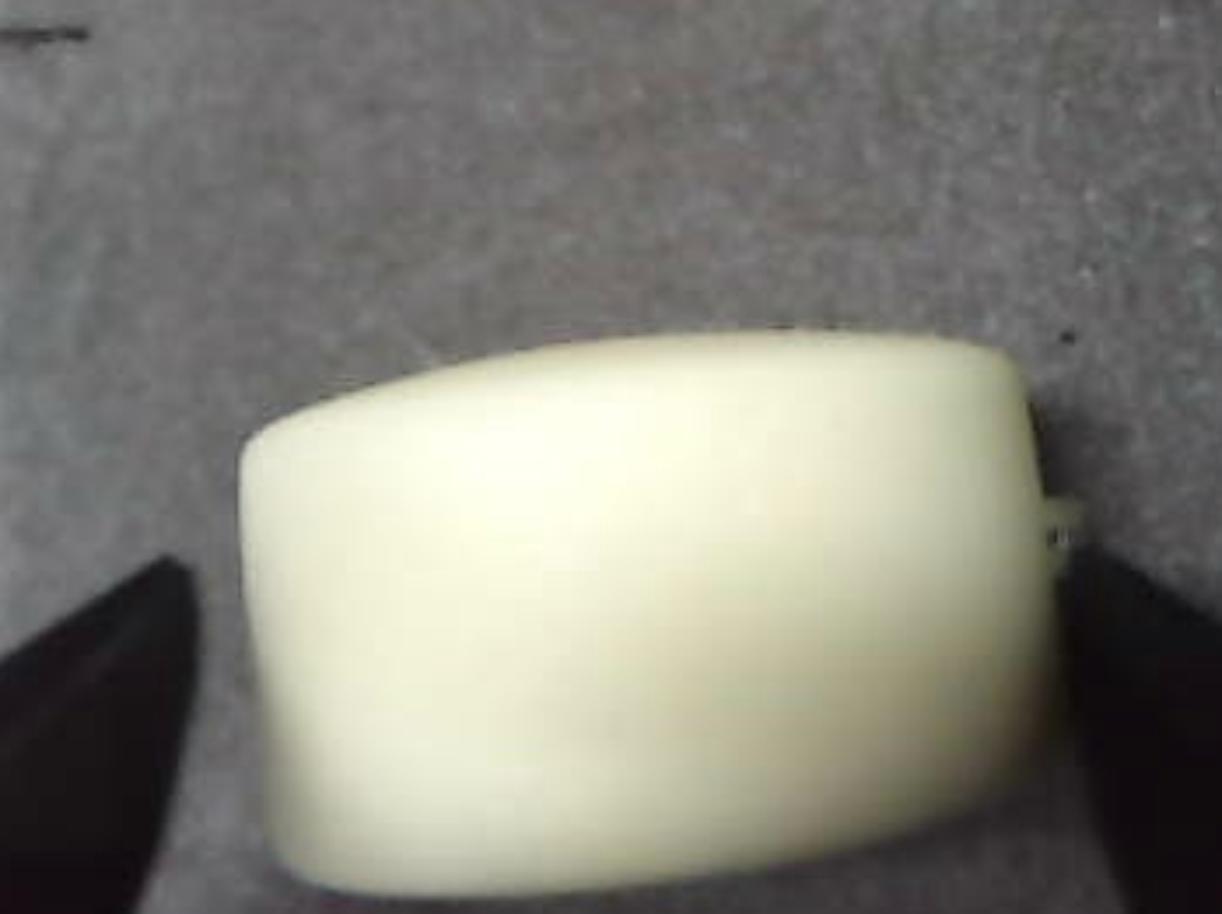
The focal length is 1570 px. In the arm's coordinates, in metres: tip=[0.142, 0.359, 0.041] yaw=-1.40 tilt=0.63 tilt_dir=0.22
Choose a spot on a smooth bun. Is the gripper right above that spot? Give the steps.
Smooth bun: pixel (642, 604)
Where the gripper would land: (639, 608)
Gap right in the picture ≈ 0.001 m
Gap up in the picture ≈ -0.001 m
Picture right, in the arm's axes = (cos(yaw), sin(yaw)) = (cos(-1.40), sin(-1.40)) = (0.170, -0.985)
Picture up, in the arm's axes = (-sin(yaw), cos(yaw)) = (0.985, 0.170)
Move = gap right × picture right + gap up × picture up = 0.001 × (0.170, -0.985) + (-0.001) × (0.985, 0.170) = (-0.001, -0.001) m
Target = tip + move = (0.142, 0.359) + (-0.001, -0.001) = (0.141, 0.358) m
Distance to move = √((-0.001)² + (-0.001)²) = 0.001 m
Lined up (within 0.02 m)? 0.001 < 0.02, so yes
